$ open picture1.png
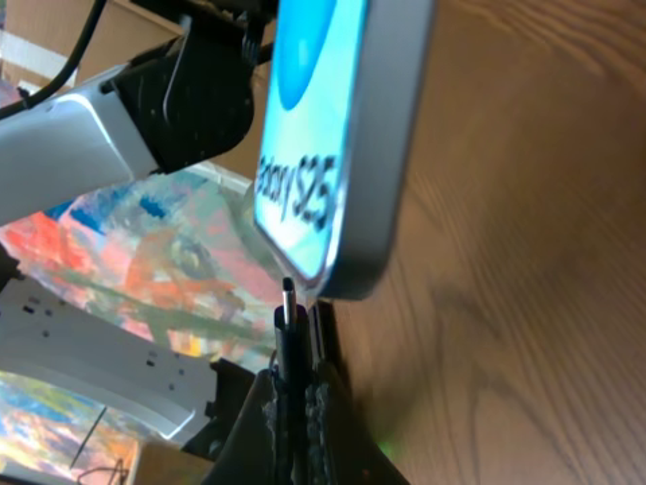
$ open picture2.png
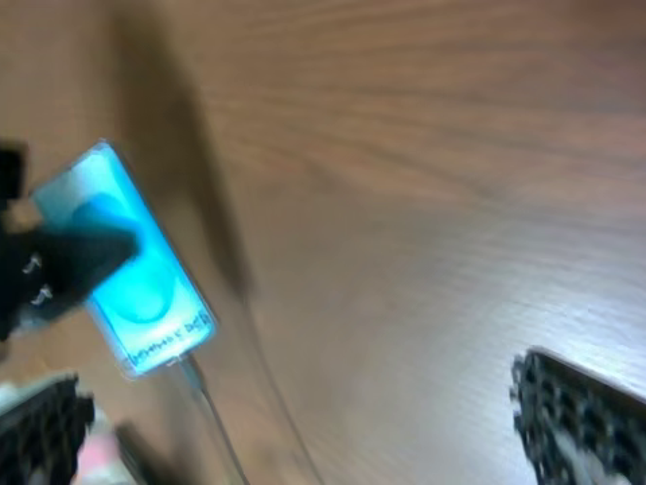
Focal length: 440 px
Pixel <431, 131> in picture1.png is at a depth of 55.0 cm.
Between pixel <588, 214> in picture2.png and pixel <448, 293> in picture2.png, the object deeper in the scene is pixel <448, 293> in picture2.png.
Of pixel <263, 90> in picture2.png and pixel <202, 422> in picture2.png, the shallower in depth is pixel <263, 90> in picture2.png.
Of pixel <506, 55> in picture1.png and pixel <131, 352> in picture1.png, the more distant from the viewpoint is pixel <506, 55> in picture1.png.
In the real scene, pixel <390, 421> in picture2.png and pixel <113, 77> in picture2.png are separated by 35.7 cm, point to point.
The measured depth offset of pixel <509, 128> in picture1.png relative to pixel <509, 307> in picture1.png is 7.5 cm.
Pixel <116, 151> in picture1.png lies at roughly 22.6 cm from the camera.
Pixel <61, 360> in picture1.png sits 31.6 cm from the camera.
